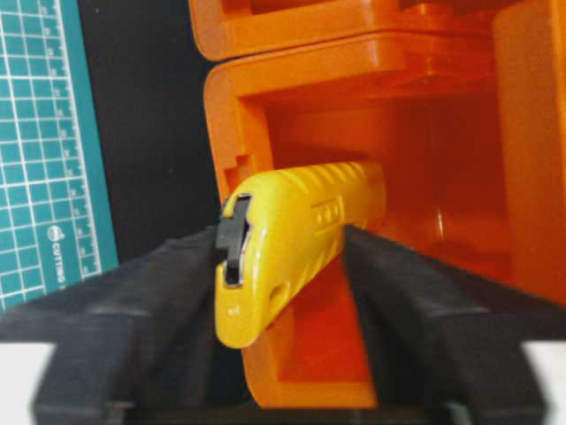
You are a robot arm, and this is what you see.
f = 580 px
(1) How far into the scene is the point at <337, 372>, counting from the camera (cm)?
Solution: 18.1cm
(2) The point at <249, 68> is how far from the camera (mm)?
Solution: 170mm
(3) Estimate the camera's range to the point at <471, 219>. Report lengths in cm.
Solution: 31.1cm
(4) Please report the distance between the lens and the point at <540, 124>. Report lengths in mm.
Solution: 119mm
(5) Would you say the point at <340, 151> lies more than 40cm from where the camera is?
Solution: no
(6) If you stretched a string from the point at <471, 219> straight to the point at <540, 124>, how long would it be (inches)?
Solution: 7.9in
